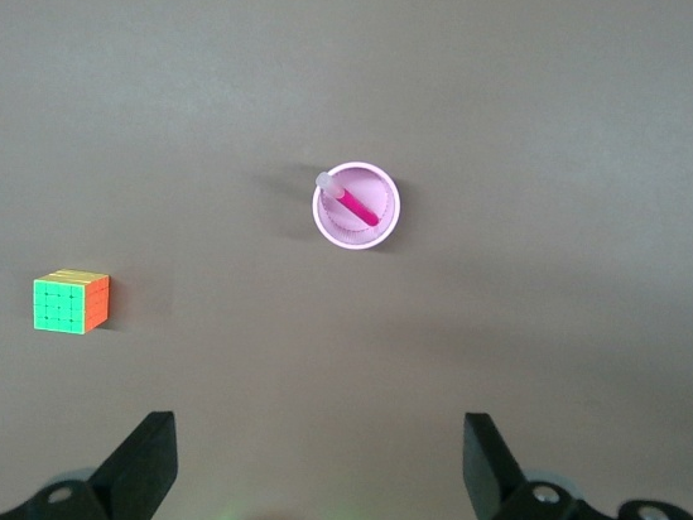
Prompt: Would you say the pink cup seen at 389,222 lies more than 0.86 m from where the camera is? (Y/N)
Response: N

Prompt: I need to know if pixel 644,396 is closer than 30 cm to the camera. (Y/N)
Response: N

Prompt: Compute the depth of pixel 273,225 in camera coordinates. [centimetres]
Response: Approximately 60.4 cm.

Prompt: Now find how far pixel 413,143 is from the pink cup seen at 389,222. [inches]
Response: They're about 5.1 in apart.

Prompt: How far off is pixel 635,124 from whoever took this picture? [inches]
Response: Looks like 22.7 in.

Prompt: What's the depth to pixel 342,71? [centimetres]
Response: Looks like 56.8 cm.

